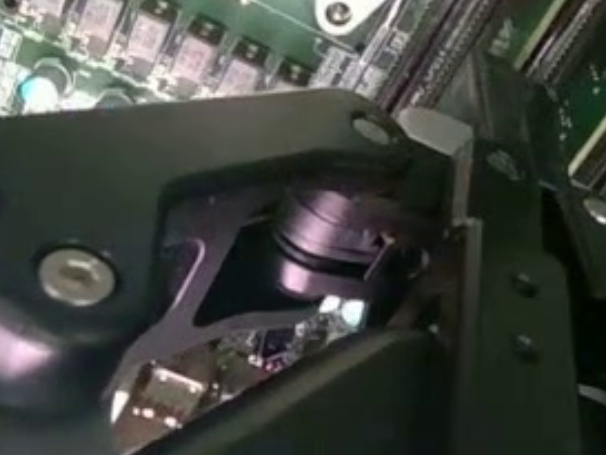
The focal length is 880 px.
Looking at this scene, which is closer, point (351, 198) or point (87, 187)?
point (87, 187)

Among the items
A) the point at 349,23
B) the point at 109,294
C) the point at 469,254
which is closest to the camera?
the point at 109,294

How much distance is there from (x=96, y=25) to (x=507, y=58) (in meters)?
0.086

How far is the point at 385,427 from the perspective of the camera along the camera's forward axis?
0.078 metres

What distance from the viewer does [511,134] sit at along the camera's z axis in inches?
5.40

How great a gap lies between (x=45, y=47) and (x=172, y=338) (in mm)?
115

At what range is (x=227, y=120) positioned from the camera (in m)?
0.105

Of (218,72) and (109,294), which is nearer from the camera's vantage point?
(109,294)

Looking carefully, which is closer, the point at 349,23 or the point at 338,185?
the point at 338,185

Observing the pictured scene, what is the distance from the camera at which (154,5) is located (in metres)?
0.185

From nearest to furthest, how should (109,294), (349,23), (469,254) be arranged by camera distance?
1. (109,294)
2. (469,254)
3. (349,23)

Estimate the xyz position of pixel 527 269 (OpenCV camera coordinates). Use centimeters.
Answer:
(2.6, 0.5, 9.9)

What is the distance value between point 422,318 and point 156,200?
32mm

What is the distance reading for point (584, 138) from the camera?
0.568ft

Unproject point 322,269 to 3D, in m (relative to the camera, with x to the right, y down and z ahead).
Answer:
(0.003, 0.005, 0.116)

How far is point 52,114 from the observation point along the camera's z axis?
0.302 feet

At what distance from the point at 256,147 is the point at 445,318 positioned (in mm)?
30

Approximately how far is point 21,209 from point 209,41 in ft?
0.365

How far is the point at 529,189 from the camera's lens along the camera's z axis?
0.406 ft

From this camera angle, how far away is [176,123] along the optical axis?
0.100 meters

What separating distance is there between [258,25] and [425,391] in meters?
0.121

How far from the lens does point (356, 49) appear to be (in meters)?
0.187

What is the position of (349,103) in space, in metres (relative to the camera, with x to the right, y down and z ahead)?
(0.007, -0.017, 0.122)
